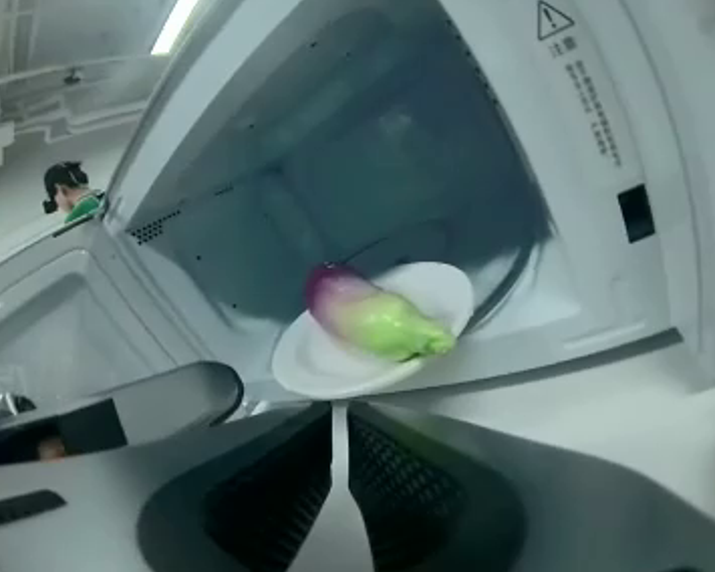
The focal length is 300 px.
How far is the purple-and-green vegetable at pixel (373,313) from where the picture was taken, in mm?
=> 123 mm
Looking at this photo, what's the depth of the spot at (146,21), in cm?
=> 194.4 cm
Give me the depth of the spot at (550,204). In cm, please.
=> 10.5 cm
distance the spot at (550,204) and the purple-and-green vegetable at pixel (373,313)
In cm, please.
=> 8.2 cm
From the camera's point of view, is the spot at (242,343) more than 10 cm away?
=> yes
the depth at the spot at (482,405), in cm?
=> 17.2 cm
